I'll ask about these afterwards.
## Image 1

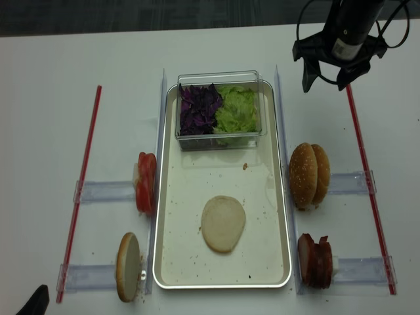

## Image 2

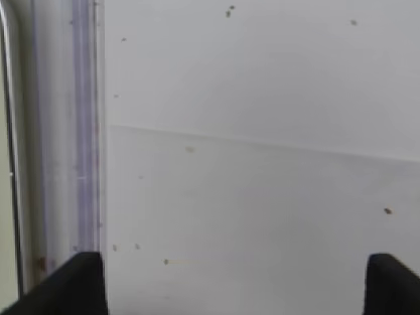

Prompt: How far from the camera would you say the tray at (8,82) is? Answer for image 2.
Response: Approx. 0.219 m.

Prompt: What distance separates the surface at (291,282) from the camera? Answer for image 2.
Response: Approx. 0.230 m.

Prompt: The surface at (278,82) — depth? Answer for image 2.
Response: Approx. 0.206 m.

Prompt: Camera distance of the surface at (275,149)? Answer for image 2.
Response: Approx. 0.214 m.

